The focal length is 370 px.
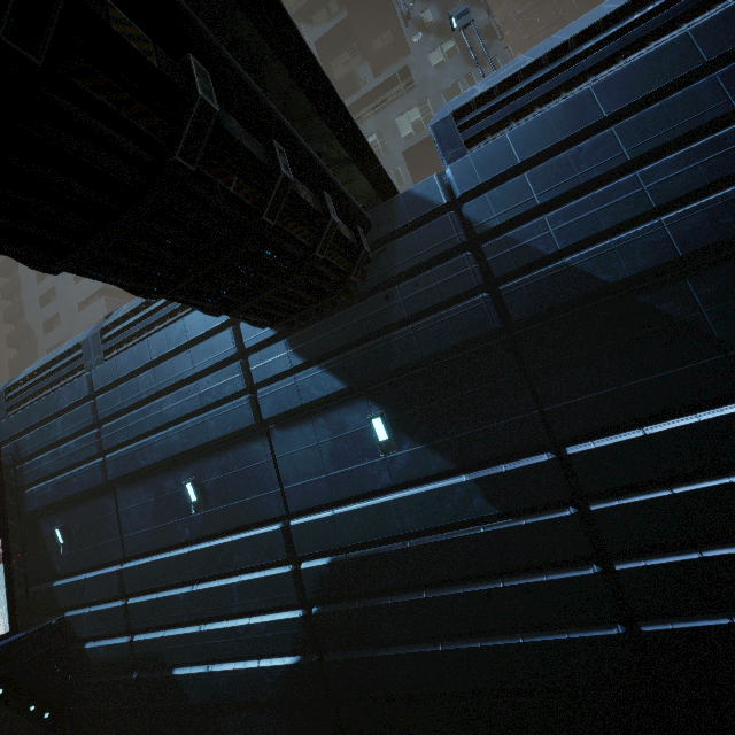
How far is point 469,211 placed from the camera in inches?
287

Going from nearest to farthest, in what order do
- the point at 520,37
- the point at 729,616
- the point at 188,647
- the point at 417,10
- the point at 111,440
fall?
the point at 729,616 < the point at 188,647 < the point at 111,440 < the point at 417,10 < the point at 520,37

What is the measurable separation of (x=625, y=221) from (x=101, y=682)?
17.1m

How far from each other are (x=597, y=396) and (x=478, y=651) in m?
5.05

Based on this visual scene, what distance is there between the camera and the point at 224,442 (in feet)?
31.5

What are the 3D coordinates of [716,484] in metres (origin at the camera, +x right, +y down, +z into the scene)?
(5.25, 1.75, 5.53)

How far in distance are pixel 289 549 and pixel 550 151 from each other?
9.83 meters

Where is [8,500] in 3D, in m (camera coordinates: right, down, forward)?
(-12.31, 4.55, 12.61)

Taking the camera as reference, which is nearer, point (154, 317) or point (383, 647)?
point (383, 647)

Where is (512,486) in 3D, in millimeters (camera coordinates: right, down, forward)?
(2619, 2143, 6625)

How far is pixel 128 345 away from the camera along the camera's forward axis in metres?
11.6

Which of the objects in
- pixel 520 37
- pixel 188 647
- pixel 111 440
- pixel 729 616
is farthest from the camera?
pixel 520 37

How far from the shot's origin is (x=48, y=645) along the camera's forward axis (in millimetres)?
10766

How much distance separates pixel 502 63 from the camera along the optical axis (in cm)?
2153

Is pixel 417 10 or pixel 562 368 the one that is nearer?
pixel 562 368

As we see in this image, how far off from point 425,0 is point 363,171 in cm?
2613

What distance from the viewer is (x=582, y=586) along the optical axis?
609 centimetres

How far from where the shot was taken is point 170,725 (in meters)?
9.61

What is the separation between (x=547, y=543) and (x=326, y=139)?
26.0 feet

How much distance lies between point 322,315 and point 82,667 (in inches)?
498

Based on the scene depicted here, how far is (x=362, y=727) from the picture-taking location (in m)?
7.60

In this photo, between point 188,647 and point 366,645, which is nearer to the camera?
point 366,645

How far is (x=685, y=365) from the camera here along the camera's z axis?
595 cm
